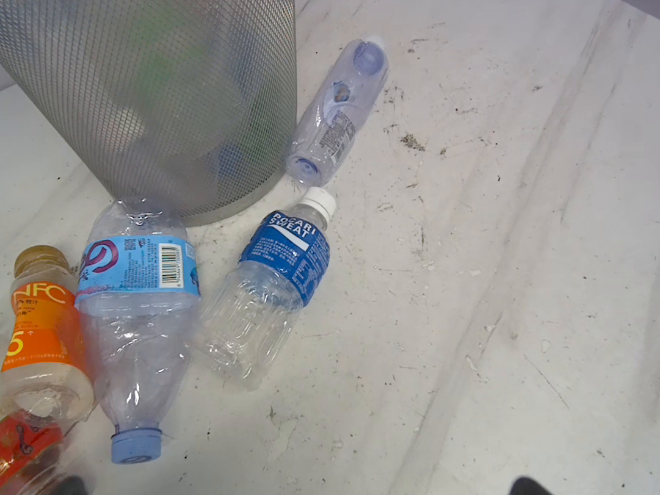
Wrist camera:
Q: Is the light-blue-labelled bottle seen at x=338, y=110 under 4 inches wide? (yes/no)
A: yes
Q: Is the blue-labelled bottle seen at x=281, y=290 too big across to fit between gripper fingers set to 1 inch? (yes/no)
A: yes
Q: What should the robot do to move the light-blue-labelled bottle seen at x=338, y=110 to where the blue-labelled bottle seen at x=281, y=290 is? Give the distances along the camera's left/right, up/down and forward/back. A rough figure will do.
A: left by 2 inches; down by 6 inches; back by 4 inches
